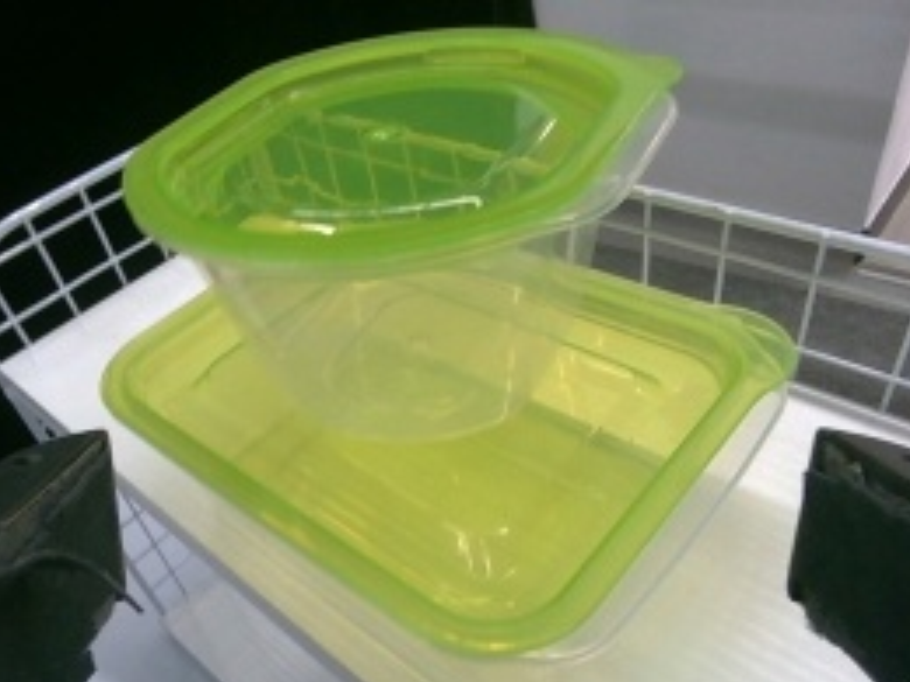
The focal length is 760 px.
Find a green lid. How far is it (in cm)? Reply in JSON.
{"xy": [435, 145], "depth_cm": 18.7}
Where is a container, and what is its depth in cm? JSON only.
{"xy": [379, 187], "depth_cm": 19.6}
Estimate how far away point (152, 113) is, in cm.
121.0
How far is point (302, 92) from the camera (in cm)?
18.8
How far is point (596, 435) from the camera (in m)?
0.17
